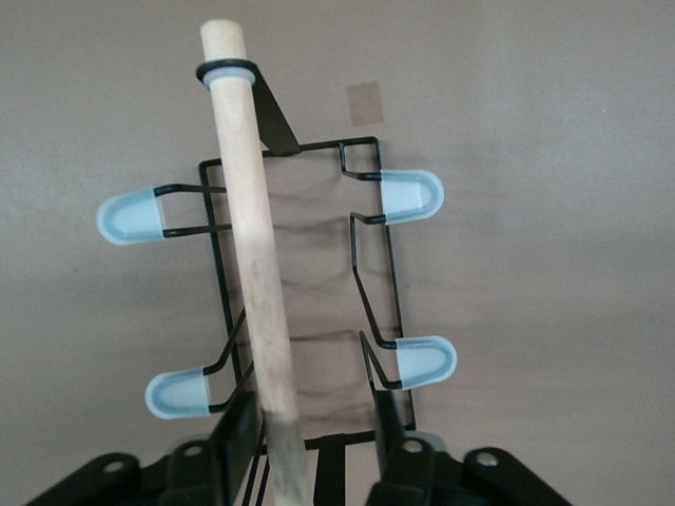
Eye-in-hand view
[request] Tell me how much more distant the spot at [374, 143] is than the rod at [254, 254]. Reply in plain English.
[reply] Behind the rod at [254, 254], at a greater camera distance, sits the spot at [374, 143], by 17.1 centimeters.
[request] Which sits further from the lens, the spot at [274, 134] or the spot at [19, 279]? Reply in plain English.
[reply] Comparing the spot at [274, 134] and the spot at [19, 279], the more distant object is the spot at [19, 279].
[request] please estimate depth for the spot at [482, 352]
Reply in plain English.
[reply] The scene depth at the spot at [482, 352] is 31.8 centimeters.
